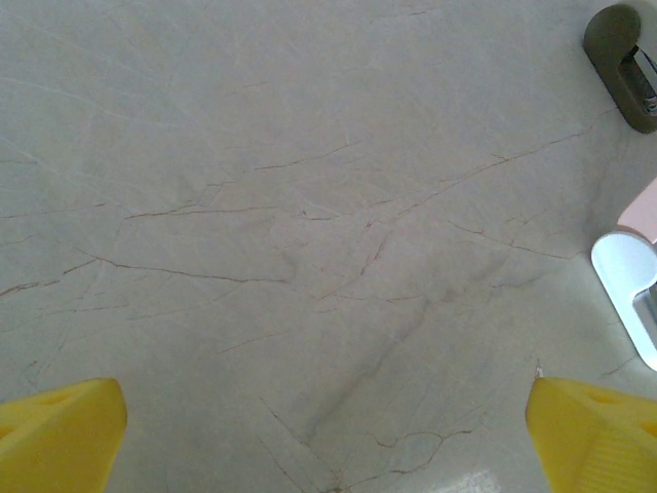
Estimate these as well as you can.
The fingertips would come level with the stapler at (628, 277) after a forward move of 7 cm.
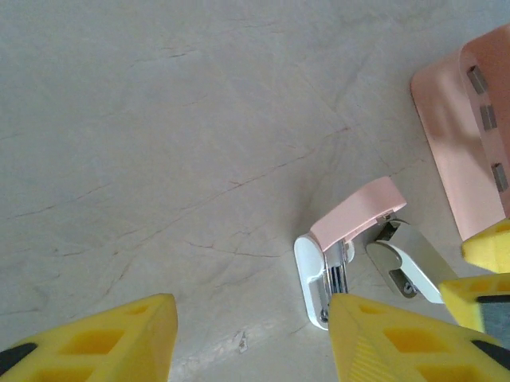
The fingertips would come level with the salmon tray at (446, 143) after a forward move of 18 cm.
